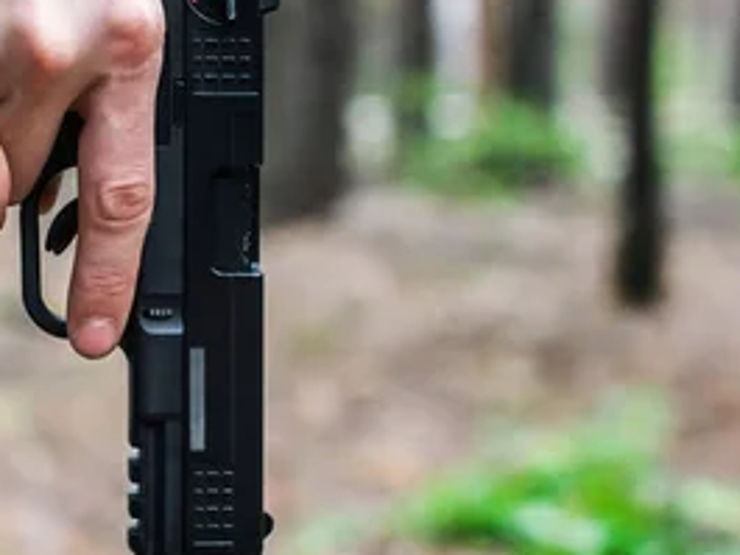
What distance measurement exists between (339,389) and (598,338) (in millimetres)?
1620

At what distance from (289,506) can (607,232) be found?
286 inches

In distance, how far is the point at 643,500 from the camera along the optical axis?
4.50 metres

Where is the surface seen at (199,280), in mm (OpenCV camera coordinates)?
(-143, 2, 1452)

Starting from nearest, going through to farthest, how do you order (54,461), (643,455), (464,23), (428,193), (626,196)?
(643,455)
(54,461)
(626,196)
(428,193)
(464,23)

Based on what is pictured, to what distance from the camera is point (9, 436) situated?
6071mm

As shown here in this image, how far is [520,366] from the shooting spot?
314 inches

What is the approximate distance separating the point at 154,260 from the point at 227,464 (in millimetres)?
197

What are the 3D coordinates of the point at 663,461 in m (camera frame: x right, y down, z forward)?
(1.06, 0.67, 6.44)

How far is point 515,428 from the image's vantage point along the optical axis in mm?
6986

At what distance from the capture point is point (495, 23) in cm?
2126

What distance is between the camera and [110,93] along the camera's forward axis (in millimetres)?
1224

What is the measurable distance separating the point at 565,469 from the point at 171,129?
3.52 m

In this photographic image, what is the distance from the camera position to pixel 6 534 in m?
4.95

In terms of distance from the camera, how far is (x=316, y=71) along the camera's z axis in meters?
12.3

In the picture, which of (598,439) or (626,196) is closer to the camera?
(598,439)

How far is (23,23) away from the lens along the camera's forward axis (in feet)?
3.73

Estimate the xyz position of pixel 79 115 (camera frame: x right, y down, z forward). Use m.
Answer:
(-0.21, -0.12, 1.25)

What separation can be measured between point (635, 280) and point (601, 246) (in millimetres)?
2861

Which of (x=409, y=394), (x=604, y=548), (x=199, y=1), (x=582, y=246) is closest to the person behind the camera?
(x=199, y=1)

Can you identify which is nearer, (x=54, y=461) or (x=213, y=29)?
(x=213, y=29)

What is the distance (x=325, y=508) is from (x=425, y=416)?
133 cm
